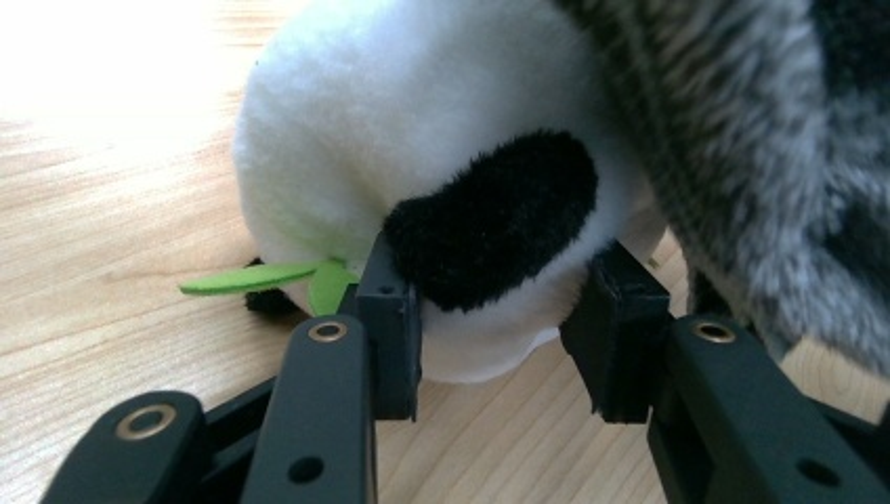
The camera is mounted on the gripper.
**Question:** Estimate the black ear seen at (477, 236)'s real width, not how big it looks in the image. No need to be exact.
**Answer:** I'd say 0.03 metres.

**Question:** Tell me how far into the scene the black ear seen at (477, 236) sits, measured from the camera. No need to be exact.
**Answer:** 0.10 metres from the camera.

